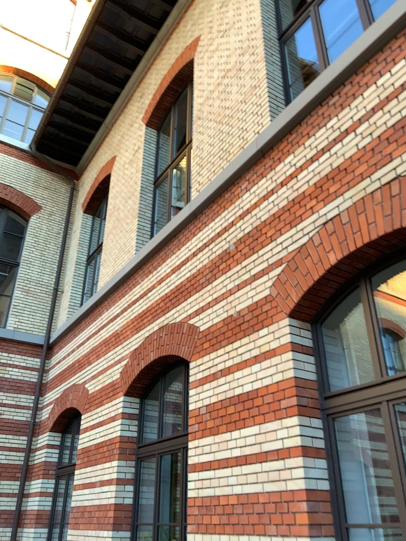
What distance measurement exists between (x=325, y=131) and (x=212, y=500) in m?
3.36

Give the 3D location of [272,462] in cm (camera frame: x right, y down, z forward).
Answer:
(53, 147, 360)

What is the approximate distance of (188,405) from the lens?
15.7 feet

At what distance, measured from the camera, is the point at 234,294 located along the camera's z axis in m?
4.66

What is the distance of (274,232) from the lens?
14.3 feet

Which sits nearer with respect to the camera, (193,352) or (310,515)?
(310,515)

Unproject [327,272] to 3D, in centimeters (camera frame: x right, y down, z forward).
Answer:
(96, 2, 361)

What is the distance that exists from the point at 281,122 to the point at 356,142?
3.34 feet

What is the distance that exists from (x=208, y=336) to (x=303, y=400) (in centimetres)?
148

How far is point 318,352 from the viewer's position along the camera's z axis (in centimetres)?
375

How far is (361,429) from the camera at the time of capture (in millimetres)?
3579

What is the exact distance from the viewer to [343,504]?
11.2 ft

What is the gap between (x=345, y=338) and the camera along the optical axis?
4101mm

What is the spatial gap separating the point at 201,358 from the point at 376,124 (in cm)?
273

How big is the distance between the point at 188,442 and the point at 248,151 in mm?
3014

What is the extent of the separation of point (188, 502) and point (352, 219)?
2980mm

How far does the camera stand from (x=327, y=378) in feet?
12.5

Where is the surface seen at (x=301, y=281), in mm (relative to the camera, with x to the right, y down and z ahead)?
(810, 91, 3866)

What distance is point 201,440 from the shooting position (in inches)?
176
